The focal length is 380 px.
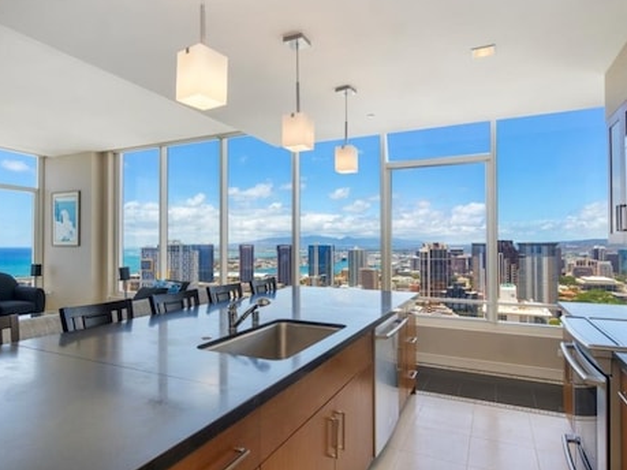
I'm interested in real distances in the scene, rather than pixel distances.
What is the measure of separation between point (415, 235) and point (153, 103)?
3.43 metres

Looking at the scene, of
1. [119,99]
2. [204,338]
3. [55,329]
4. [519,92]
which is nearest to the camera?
[204,338]

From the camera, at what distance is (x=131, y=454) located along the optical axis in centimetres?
81

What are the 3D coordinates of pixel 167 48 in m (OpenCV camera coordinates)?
(-1.01, -1.29, 2.67)

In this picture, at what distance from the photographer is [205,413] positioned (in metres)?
1.01

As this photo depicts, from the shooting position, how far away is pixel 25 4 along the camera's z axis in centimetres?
213

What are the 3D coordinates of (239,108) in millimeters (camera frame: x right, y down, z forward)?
(-731, -1256, 3815)

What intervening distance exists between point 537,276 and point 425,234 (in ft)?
4.15

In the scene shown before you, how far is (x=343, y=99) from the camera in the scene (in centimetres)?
356

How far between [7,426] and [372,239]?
429cm

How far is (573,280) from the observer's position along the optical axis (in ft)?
12.5

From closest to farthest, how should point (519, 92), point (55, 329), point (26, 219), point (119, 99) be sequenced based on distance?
point (55, 329) → point (519, 92) → point (119, 99) → point (26, 219)

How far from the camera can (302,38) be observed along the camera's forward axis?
2.48 meters

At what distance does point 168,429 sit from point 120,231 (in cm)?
669

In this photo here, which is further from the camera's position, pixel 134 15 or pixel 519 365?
pixel 519 365

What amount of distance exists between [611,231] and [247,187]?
444cm

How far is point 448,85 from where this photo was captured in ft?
10.6

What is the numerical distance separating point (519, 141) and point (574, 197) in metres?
0.82

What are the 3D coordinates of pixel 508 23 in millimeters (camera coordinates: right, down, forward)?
(1200, -1292, 2318)

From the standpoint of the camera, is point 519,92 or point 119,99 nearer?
point 519,92

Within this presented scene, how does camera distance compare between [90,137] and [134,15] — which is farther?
[90,137]

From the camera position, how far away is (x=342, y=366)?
69.8 inches

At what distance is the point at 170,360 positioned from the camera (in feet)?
4.85
